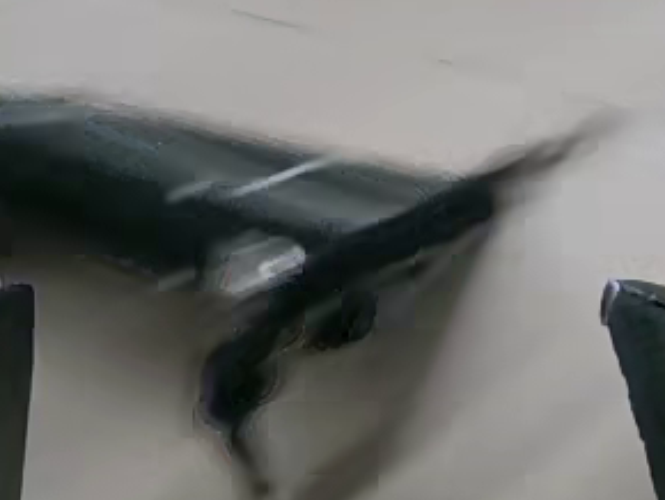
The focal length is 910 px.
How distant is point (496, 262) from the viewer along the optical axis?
7.56 inches

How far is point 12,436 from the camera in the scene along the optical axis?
0.284 ft

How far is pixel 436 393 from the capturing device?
16.0 centimetres

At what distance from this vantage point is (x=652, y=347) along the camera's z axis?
0.322ft

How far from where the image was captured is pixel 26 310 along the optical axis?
0.094 meters

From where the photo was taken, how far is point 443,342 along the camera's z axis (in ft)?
0.559

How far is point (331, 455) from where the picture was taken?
148 mm

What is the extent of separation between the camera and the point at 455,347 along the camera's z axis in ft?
0.555
